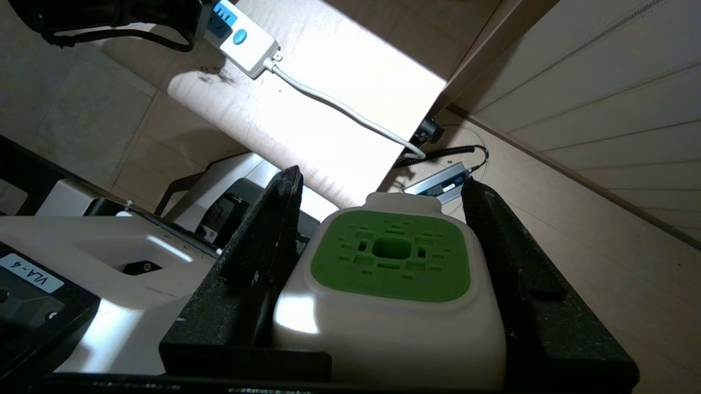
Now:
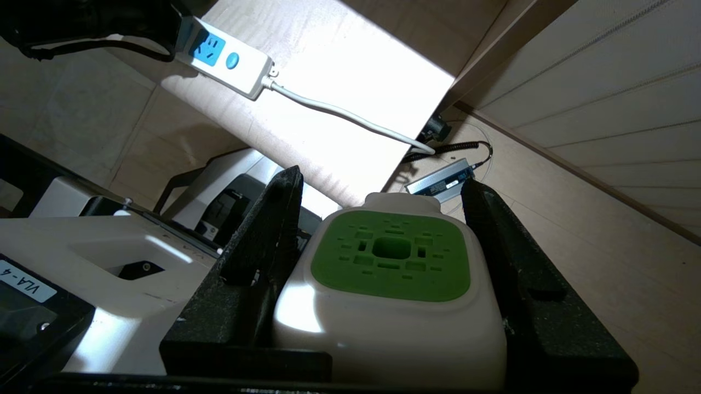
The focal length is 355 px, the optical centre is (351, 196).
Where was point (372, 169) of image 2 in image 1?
[366, 173]
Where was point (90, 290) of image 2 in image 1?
[95, 283]
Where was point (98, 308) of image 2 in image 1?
[103, 299]
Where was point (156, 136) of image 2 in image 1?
[157, 142]
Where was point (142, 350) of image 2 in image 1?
[145, 340]
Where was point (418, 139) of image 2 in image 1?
[412, 141]
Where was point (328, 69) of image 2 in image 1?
[324, 73]
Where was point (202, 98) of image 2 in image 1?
[202, 102]
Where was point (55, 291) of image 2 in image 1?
[62, 282]
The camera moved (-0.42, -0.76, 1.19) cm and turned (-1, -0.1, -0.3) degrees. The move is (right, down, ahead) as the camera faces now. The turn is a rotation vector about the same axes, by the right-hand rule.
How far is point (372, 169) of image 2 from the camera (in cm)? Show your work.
Match in image 1: (366, 173)
Lens distortion: small
Corrected for the turn = (366, 173) rotated by (1, 0.1, 0.3) degrees = (367, 167)
Shift in x = 367 − 372 = -5 px, too small to triangulate
Estimated depth ≈ 43.4 cm
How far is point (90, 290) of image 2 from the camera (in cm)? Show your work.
Match in image 1: (95, 283)
Lens distortion: small
Corrected for the turn = (95, 283) rotated by (1, 0.1, 0.3) degrees = (97, 275)
Shift in y = 275 − 290 = -15 px
Pixels from centre = 275 − 196 = 79 px
Depth = (focal length × move down − pixels from centre × move ahead) / shift = (355 × (-0.76) − 79 × 1.19) / (-15) = (-269.8 − 94.01) / (-15) = -363.81 / (-15) = 24.3 cm
